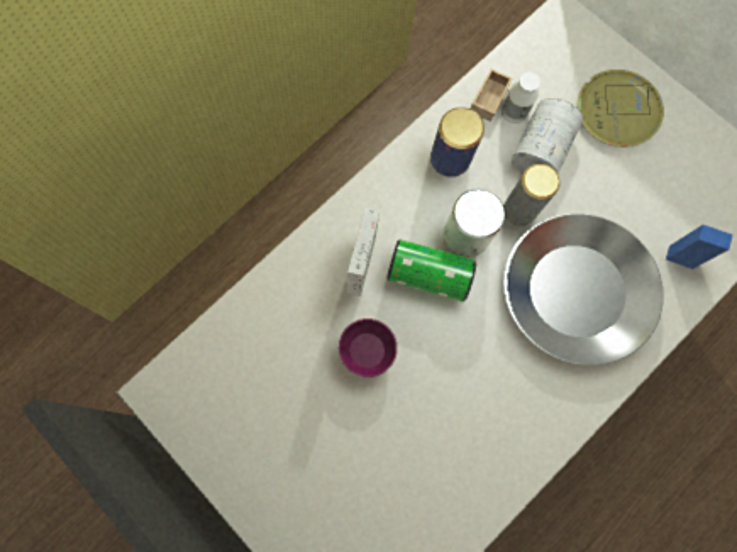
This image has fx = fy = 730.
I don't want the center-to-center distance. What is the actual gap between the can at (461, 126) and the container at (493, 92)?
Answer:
6 cm
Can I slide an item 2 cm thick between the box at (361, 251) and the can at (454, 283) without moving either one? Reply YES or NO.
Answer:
YES
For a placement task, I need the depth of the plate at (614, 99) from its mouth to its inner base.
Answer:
1 cm
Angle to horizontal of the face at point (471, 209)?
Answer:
0°
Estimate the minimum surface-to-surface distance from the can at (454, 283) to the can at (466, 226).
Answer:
1 cm
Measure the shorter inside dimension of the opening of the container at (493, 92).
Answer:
3 cm
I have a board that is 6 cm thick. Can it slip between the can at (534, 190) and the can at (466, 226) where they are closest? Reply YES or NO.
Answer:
NO
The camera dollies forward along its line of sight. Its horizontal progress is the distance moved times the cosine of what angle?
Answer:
77°
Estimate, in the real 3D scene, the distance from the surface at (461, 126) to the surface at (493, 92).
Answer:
18 cm
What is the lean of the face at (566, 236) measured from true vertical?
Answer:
59°
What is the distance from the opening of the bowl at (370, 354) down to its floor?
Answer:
4 cm
